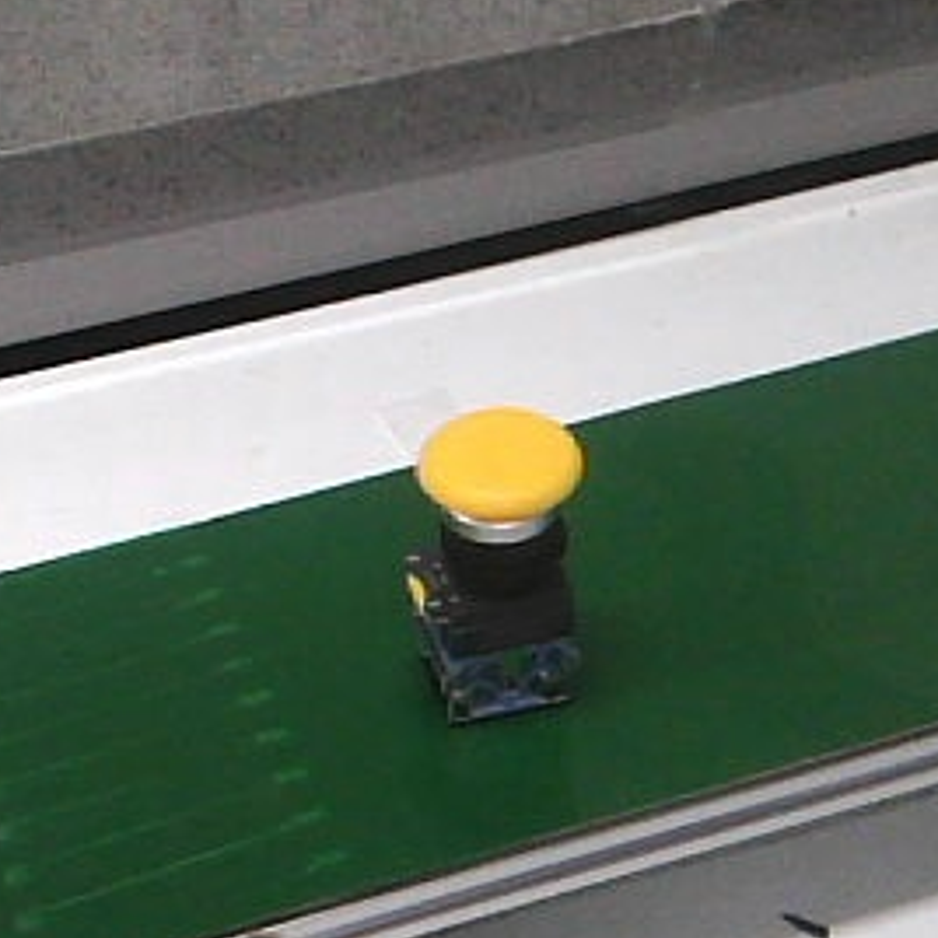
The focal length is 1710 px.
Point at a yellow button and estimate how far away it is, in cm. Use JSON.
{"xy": [509, 460], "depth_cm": 40.3}
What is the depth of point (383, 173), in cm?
67.4
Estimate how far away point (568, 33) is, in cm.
65.4
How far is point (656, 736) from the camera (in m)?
0.43
